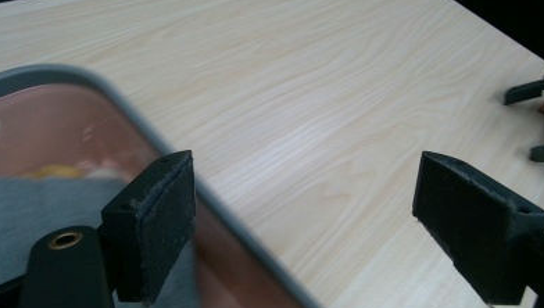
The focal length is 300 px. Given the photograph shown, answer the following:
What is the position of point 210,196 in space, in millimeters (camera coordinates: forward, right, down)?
(234, -48, 33)

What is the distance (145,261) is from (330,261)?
0.618 feet

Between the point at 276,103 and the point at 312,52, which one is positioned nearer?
the point at 276,103

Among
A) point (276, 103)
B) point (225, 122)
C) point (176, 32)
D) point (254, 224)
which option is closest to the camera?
point (254, 224)

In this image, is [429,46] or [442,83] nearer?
[442,83]

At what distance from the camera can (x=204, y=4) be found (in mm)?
367

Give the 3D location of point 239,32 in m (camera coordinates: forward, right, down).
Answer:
(0.352, -0.038, -0.143)

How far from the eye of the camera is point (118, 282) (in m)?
0.066

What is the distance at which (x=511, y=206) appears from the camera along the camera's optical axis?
6.5 centimetres

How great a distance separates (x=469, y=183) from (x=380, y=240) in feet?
0.611

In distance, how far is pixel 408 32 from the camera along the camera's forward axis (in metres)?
0.425

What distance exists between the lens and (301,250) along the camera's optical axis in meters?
0.229

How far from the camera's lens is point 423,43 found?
1.373ft

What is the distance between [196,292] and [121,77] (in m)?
0.206

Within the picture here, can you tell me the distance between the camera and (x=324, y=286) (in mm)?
219

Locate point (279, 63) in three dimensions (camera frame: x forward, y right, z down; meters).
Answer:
(0.338, 0.009, -0.102)

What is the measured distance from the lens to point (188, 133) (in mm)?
266

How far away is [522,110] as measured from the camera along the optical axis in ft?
1.249

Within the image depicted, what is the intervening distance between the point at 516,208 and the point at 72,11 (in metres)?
0.400

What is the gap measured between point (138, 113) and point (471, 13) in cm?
54.8

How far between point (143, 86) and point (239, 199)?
143 millimetres

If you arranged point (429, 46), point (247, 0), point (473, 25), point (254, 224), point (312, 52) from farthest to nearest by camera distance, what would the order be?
point (473, 25) → point (429, 46) → point (247, 0) → point (312, 52) → point (254, 224)

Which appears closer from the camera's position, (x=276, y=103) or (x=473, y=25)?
(x=276, y=103)
